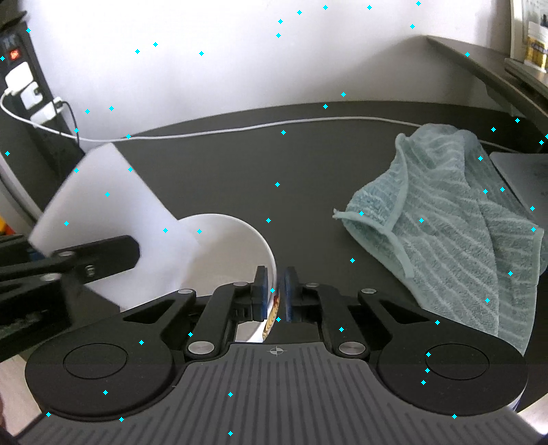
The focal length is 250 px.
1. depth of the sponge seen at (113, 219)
~117 mm
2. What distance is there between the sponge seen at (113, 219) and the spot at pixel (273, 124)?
~305 mm
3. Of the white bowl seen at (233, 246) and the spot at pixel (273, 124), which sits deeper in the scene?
The spot at pixel (273, 124)
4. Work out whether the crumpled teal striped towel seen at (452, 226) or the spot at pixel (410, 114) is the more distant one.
The spot at pixel (410, 114)
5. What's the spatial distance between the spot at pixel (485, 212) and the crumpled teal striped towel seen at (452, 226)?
~36 mm
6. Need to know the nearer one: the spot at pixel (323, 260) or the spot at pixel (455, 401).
The spot at pixel (455, 401)
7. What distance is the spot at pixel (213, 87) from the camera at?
~386 mm
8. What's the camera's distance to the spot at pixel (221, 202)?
~277 mm
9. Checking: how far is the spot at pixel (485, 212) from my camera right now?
~172 mm
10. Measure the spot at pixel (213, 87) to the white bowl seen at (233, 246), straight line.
~346 mm
